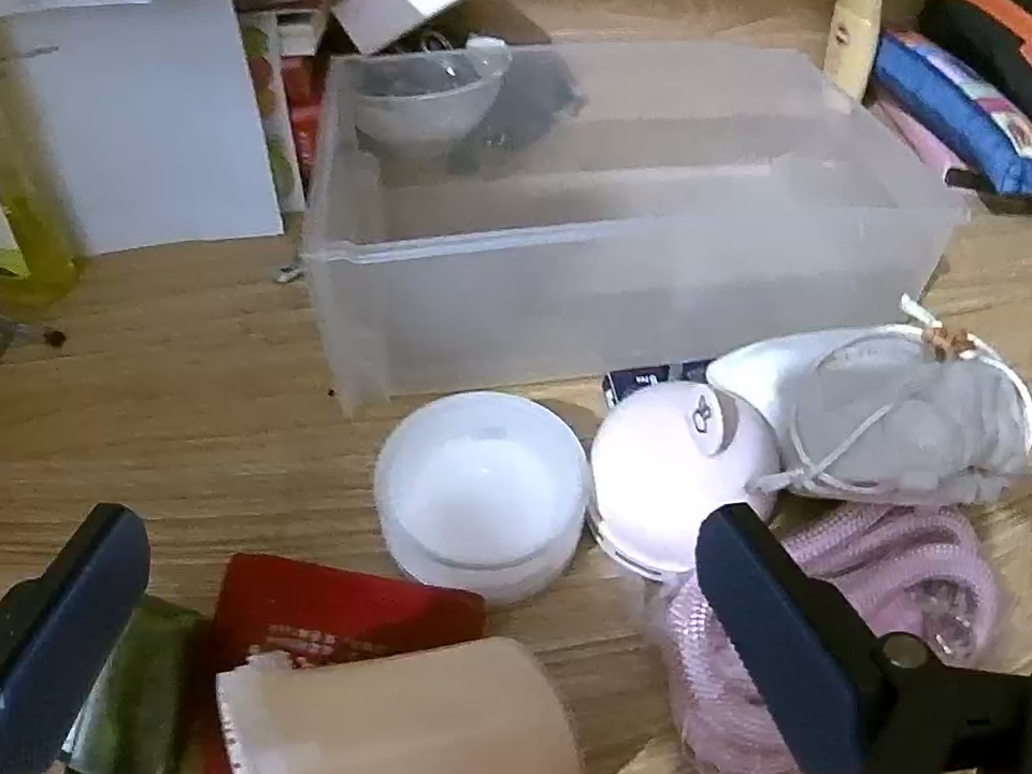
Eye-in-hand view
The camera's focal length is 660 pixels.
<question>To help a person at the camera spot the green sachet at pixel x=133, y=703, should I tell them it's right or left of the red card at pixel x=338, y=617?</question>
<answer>left</answer>
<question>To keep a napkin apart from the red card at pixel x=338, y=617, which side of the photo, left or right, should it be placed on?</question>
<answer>right</answer>
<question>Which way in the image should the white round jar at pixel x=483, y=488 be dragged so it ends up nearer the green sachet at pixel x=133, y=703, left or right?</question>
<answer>left</answer>
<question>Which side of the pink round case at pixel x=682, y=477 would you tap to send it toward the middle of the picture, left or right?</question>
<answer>right</answer>
